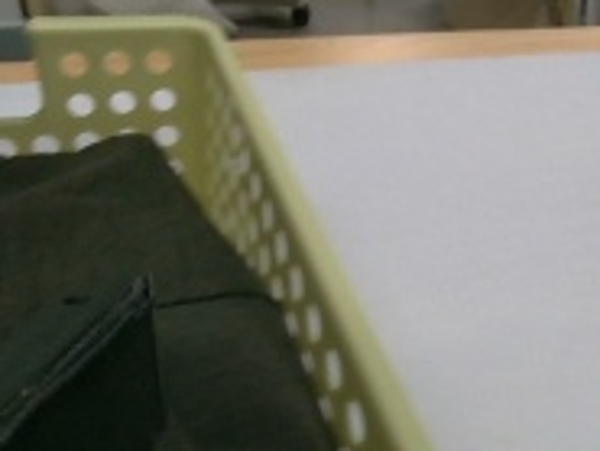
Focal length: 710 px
how far away is the basket wall near (270,219) from the camera in this shot
Spell it out.
eight inches

How far into the scene is point (105,56), counting from the camera? Spell it out.
eleven inches

What's the range from the camera to point (361,102)? Spell it out.
sixteen inches

How much distance separates the camera from point (215,111)? Spell it out.
eleven inches

If I'm looking through this camera, how far away is point (270,390)? Spell it out.
six inches

What's the depth to point (598,95)? Spell it out.
seventeen inches

